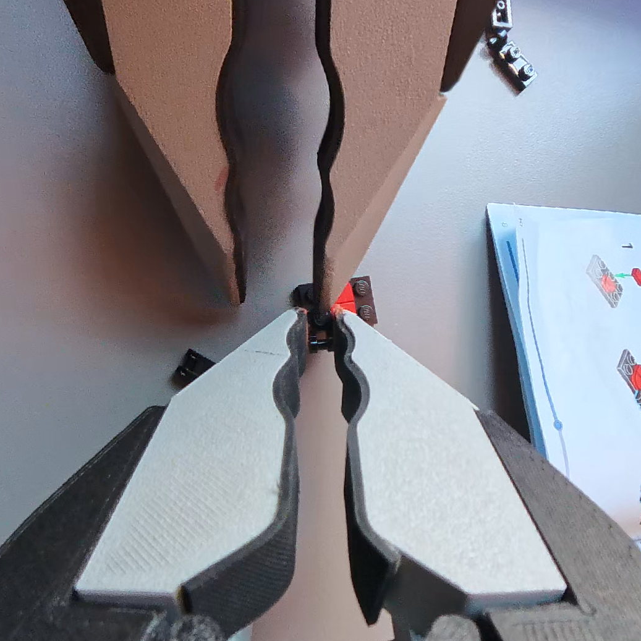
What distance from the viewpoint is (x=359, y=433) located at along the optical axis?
0.290ft

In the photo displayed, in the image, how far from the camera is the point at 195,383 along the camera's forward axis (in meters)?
0.10

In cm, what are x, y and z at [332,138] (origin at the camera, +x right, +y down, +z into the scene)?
(0.3, -3.9, 11.4)

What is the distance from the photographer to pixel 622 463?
0.16 m

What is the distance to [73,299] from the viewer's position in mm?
143

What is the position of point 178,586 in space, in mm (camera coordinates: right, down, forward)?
(-18, 35, 61)

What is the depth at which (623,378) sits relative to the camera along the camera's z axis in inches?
6.65

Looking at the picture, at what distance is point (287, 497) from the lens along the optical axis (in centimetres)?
7.4

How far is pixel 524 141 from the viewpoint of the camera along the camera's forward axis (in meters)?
0.19

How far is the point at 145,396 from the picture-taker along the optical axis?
0.473 feet

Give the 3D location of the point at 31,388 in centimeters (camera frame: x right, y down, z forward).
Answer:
(-8.0, 2.0, 13.7)

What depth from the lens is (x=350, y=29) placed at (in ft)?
0.33
